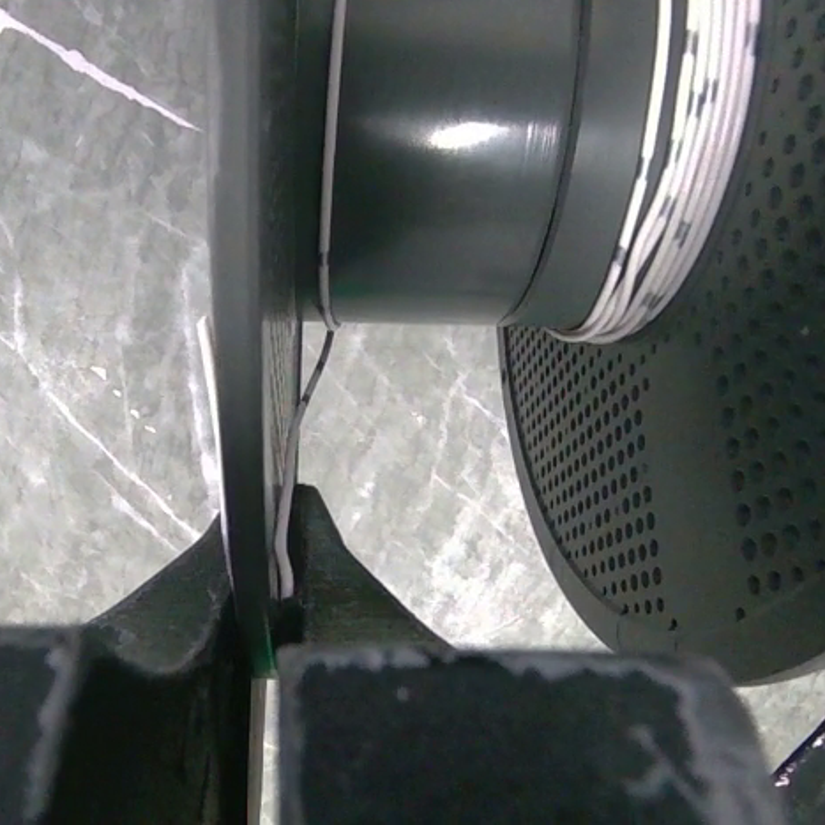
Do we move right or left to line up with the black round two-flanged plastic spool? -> Right
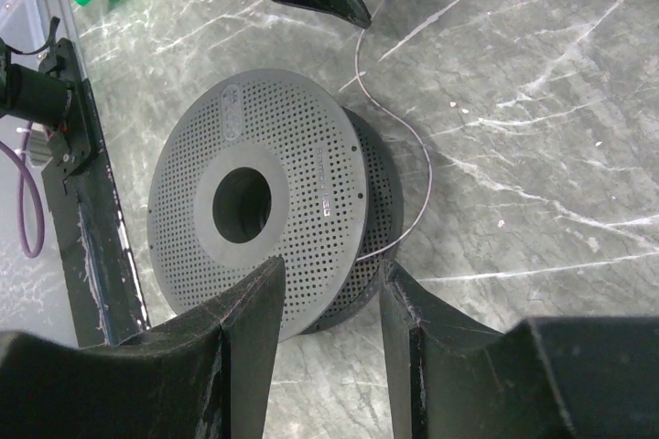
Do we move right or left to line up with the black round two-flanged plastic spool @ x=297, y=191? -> Left
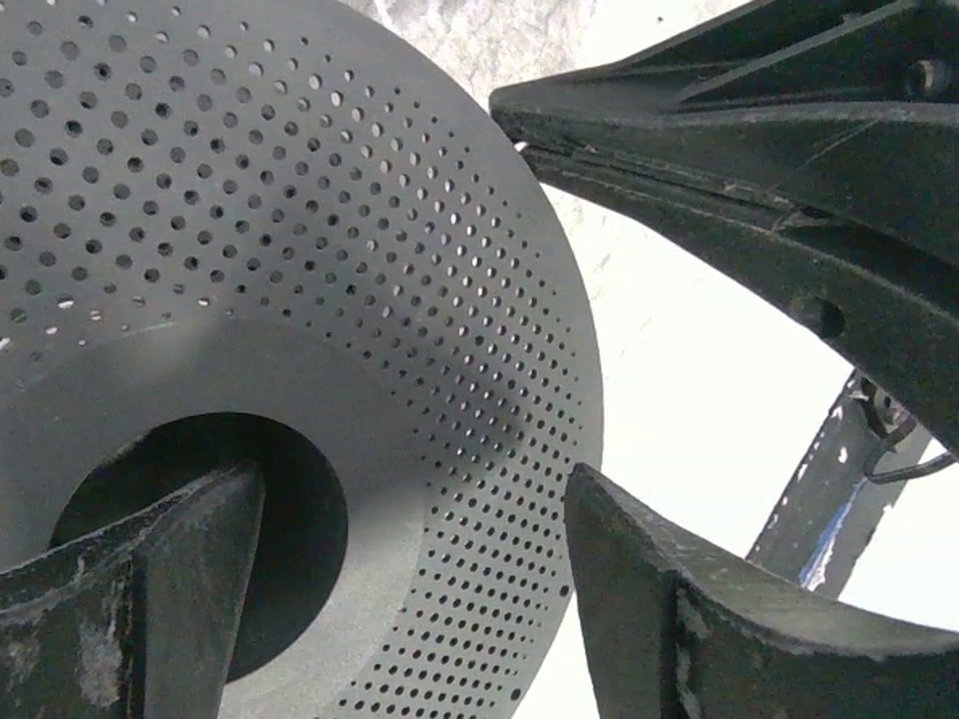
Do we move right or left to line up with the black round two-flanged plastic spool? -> Left
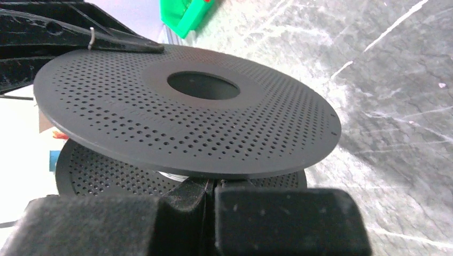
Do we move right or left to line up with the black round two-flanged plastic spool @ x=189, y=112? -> Left
